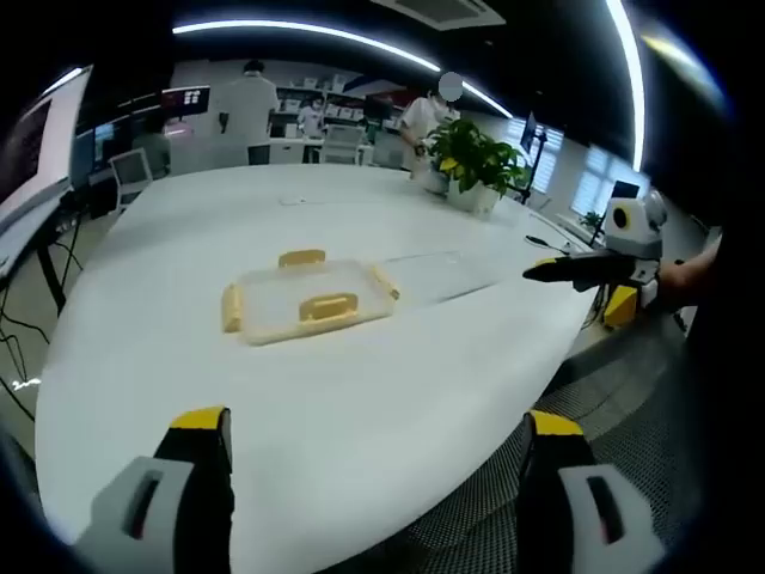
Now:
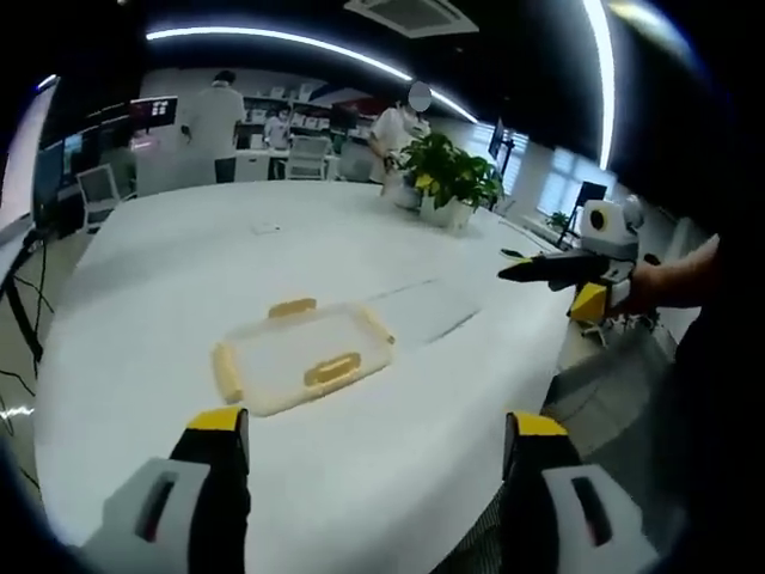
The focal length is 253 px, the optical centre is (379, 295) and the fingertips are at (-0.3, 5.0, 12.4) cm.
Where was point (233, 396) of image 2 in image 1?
[231, 324]
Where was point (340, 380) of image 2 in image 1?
[335, 320]
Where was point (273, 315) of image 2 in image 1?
[282, 263]
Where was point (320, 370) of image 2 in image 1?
[315, 304]
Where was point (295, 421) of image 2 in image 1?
[287, 352]
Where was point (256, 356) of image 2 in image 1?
[261, 297]
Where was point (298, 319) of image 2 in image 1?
[306, 270]
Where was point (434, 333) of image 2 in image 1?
[444, 294]
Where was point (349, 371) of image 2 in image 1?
[346, 312]
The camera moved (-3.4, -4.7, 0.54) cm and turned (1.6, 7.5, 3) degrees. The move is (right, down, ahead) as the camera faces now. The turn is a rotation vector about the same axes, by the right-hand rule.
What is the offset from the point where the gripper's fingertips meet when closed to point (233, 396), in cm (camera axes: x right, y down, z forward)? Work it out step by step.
In image 1: (231, 324)
Lens distortion: too large to triangulate
Depth by eye ≈ 18.5 cm
Right of the camera ≈ -12.9 cm
Down from the camera ≈ 9.0 cm
Offset = (right, down, depth) - fingertips = (-12.9, 9.0, 18.5) - (-0.3, 5.0, 12.4) = (-12.6, 4.0, 6.1) cm
Would closing now pinch that exact spot? no
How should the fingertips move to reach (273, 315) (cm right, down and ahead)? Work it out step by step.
In image 1: (282, 263)
Lens distortion: too large to triangulate
Depth by eye ≈ 26.3 cm
Right of the camera ≈ -11.8 cm
Down from the camera ≈ 2.2 cm
Offset = (right, down, depth) - fingertips = (-11.8, 2.2, 26.3) - (-0.3, 5.0, 12.4) = (-11.5, -2.8, 13.9) cm
Would closing now pinch that exact spot? no
